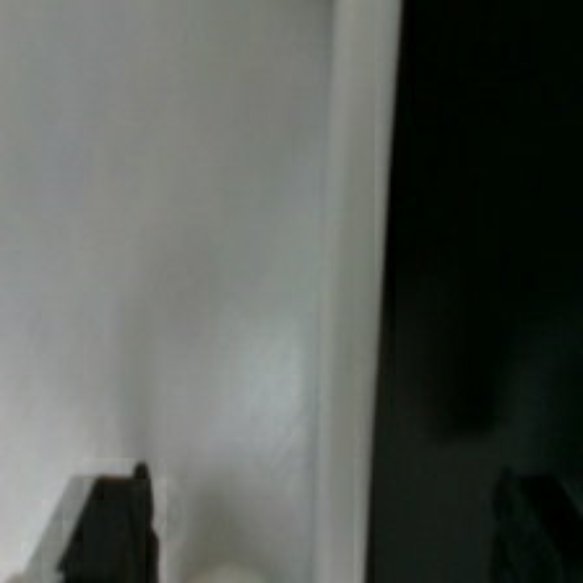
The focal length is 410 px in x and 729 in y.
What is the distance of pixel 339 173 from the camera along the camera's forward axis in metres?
0.082

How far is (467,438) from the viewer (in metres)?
0.096

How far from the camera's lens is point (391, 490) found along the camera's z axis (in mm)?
98

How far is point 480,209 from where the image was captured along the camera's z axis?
86mm

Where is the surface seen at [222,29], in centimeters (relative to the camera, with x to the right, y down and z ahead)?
(-1.4, -2.7, 7.8)

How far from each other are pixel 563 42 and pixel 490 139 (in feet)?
0.055

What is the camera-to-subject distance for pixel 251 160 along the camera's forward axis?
0.270ft

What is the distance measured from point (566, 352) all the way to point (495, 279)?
20 mm

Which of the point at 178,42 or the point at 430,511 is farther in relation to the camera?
the point at 430,511

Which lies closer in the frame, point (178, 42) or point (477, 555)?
point (178, 42)

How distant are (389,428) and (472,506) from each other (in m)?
0.024

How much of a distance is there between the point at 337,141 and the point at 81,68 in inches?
1.96

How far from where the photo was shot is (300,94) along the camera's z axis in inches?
3.16

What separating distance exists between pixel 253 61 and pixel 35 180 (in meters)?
0.046

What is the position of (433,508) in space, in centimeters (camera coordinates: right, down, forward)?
(3.3, 3.0, 9.9)

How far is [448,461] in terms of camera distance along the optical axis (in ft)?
0.318

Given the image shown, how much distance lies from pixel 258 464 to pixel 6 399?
5.6cm

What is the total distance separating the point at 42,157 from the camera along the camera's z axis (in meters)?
0.082

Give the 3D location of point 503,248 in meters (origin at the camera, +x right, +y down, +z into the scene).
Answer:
(0.044, -0.005, 0.088)

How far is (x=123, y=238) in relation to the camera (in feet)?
0.278
